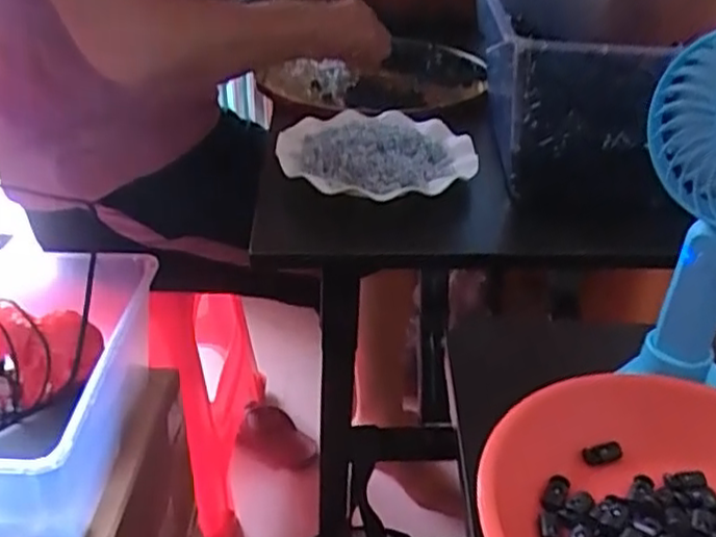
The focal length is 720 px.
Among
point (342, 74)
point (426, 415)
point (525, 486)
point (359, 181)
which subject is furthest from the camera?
point (342, 74)

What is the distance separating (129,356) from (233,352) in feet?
1.998

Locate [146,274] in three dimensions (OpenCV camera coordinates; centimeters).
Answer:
(-22.2, 0.6, 76.4)

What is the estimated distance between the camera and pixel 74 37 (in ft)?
2.074

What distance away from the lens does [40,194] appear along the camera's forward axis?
86.7 centimetres

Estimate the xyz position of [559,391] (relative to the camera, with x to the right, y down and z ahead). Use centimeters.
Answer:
(11.2, 6.9, 40.1)

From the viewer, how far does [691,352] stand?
421mm

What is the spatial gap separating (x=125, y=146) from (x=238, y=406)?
0.696 m

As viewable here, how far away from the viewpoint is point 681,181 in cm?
38.5

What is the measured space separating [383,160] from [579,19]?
486mm

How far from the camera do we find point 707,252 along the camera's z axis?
0.387m

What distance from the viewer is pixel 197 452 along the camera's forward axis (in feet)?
3.927

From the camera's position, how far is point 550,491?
367mm

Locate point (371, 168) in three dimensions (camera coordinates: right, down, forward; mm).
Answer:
(11, -88, 632)

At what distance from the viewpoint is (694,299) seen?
40.4 centimetres

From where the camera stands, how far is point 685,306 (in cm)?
40.8

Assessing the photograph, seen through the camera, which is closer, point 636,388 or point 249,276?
point 636,388

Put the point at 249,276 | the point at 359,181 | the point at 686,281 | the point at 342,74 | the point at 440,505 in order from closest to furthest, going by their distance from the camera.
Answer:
1. the point at 686,281
2. the point at 359,181
3. the point at 342,74
4. the point at 249,276
5. the point at 440,505

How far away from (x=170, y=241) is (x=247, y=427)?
22.49 inches

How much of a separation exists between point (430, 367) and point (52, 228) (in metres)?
0.509

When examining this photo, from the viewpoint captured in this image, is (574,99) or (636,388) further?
(574,99)

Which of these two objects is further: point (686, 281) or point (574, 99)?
point (574, 99)

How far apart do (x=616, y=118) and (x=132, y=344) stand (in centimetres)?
55.5
